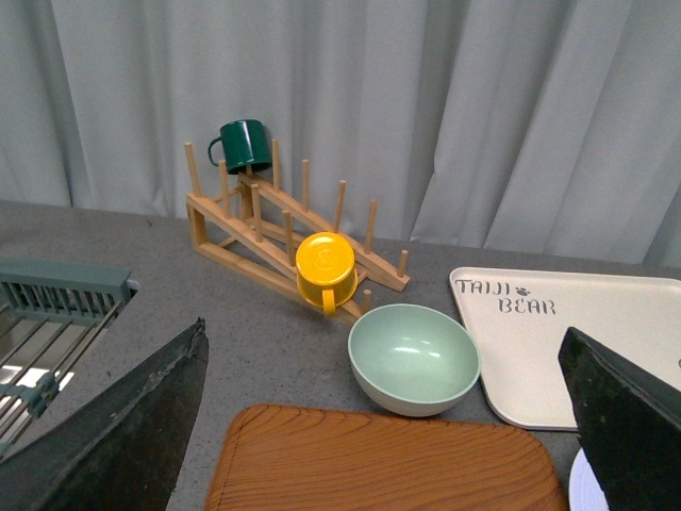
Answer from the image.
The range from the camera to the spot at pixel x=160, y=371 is 7.9 centimetres.
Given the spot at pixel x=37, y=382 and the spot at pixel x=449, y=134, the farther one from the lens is the spot at pixel x=449, y=134.
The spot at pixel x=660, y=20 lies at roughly 53.1 centimetres from the camera.
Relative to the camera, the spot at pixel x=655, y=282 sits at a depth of 66.7 centimetres.
